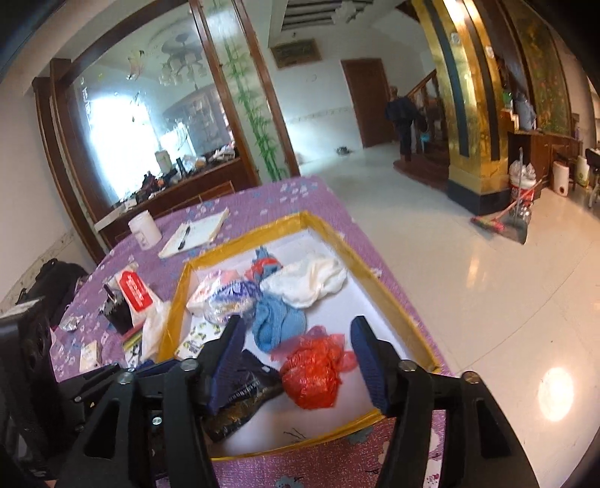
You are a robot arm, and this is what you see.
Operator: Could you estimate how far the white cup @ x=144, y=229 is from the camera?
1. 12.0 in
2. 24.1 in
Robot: 2.
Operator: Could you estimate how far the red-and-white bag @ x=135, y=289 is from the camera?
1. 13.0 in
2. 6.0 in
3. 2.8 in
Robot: 1.
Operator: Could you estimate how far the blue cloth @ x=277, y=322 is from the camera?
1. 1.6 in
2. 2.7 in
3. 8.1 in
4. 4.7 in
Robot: 3.
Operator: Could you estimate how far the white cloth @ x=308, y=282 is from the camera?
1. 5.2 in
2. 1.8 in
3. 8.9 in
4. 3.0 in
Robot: 3.
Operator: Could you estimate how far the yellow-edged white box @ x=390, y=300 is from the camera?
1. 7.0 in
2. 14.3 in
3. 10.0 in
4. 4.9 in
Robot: 1.
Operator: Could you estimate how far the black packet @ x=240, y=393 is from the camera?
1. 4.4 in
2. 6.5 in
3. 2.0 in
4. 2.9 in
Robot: 2.
